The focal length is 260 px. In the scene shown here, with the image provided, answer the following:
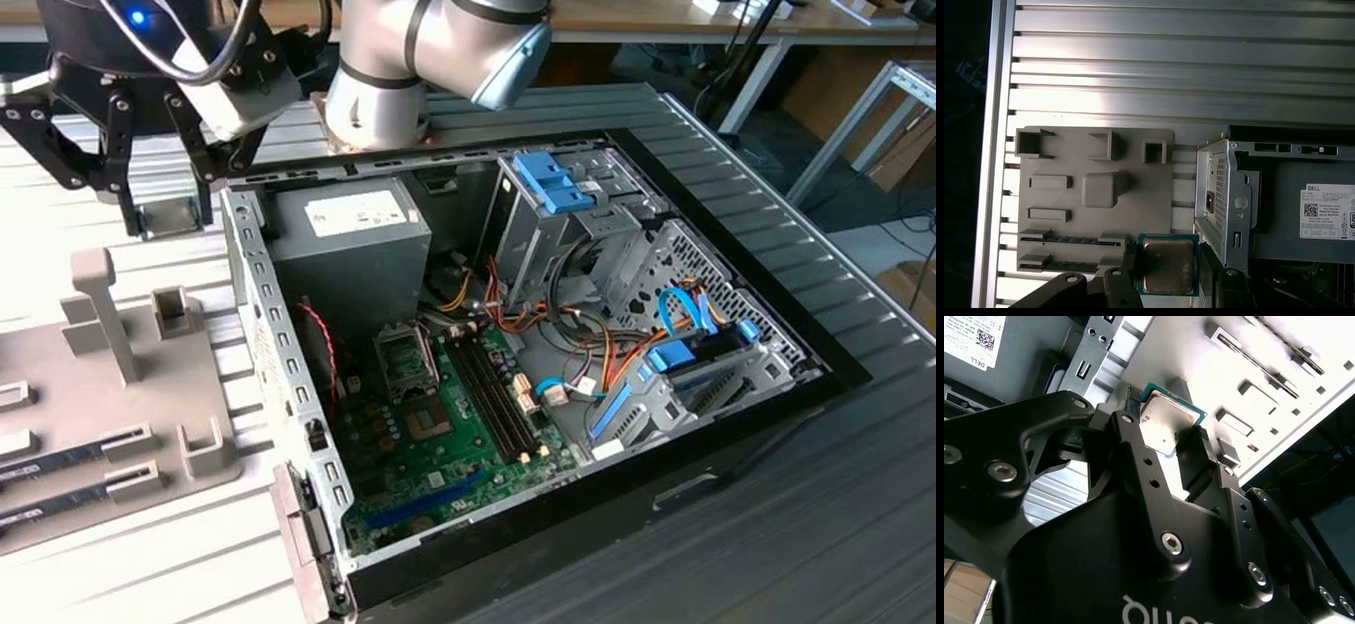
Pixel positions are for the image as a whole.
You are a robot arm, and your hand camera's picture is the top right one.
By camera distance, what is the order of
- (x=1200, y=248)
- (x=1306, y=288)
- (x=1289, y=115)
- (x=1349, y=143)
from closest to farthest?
1. (x=1306, y=288)
2. (x=1200, y=248)
3. (x=1349, y=143)
4. (x=1289, y=115)

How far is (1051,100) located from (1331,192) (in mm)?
356

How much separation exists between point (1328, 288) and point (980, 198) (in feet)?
1.64

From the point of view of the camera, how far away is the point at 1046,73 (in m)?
0.38

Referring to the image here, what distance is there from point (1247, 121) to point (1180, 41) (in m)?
0.15

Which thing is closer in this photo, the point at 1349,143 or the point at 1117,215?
the point at 1349,143

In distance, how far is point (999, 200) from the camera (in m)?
0.37

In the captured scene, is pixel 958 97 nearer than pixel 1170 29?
No

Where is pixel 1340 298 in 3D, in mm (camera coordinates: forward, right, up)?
(325, 248, -180)

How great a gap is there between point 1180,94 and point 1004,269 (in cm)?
36.2

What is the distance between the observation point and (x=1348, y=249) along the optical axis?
0.19 m

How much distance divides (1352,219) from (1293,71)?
0.779 ft

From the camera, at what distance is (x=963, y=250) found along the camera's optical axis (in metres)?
1.25

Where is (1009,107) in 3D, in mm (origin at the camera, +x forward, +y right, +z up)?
(378, -207, 78)

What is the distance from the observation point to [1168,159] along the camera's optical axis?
14.01 inches

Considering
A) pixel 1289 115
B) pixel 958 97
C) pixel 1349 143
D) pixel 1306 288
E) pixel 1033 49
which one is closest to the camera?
pixel 1306 288

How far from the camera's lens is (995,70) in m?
0.38

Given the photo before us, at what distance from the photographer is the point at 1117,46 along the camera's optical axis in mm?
371

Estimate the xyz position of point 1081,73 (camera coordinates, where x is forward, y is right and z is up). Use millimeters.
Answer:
(373, -98, 126)

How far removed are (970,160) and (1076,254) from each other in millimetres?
1177

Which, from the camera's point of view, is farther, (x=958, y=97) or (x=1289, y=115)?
(x=958, y=97)

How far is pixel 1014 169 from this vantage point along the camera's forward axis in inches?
14.72

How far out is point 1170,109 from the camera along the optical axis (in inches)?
14.30
